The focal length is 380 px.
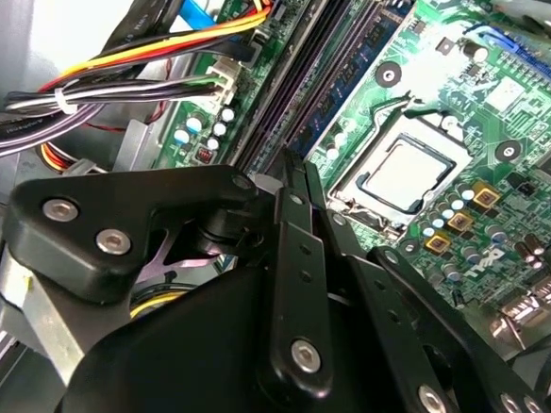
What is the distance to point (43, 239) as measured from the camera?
0.225 feet

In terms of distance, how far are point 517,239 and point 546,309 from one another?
0.186 feet

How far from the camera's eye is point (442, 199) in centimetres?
20.8

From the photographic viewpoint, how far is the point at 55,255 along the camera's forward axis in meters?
0.069

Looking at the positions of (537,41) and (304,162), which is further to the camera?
(304,162)

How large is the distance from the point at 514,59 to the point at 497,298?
0.156 metres

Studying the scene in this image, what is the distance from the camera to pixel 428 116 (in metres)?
0.181

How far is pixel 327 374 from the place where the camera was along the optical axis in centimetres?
6.6

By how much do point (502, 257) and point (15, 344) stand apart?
27.3cm

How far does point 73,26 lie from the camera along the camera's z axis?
18.6 centimetres

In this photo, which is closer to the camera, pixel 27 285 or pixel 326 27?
pixel 27 285

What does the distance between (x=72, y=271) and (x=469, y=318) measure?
0.845 feet

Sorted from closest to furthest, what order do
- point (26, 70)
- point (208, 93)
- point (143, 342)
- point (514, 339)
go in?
point (143, 342) < point (208, 93) < point (26, 70) < point (514, 339)

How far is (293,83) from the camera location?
0.571 ft

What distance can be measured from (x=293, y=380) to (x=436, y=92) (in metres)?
0.159

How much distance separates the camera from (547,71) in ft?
0.521

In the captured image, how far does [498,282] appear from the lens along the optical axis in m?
0.241

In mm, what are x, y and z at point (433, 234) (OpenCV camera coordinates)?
(90, 16, 216)

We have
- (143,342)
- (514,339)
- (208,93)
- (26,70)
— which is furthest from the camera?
(514,339)

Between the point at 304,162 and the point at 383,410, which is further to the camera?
the point at 304,162

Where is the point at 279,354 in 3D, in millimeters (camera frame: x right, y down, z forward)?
(1, 25, 64)

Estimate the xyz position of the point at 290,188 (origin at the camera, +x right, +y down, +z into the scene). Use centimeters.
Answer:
(0.5, -0.6, 13.2)

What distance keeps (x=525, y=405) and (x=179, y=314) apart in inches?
3.09
